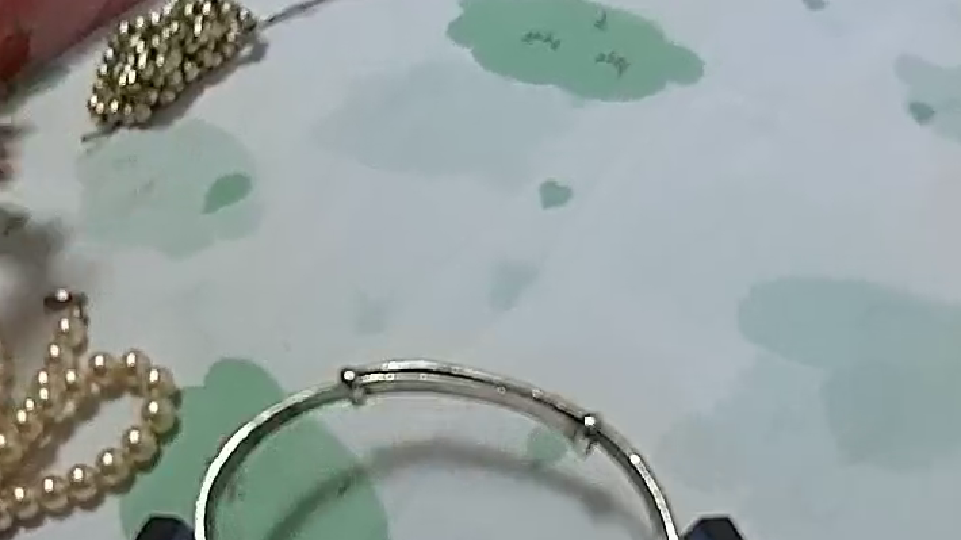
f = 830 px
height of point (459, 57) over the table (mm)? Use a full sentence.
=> Measured up from the table, point (459, 57) is at 0 millimetres.
